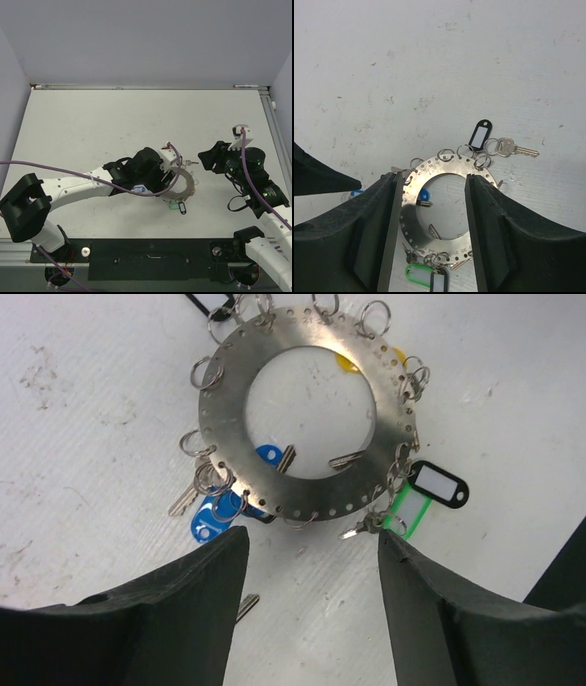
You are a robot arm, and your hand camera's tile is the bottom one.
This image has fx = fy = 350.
Input: Which side of the fingers is the blue-tagged key near 209,525 on, and how far over (cm)?
Output: 7.0 centimetres left
Input: How far past the fingertips, in the pointing direction, is the blue-tagged key near 209,525 (cm)?
Output: 4.7 centimetres
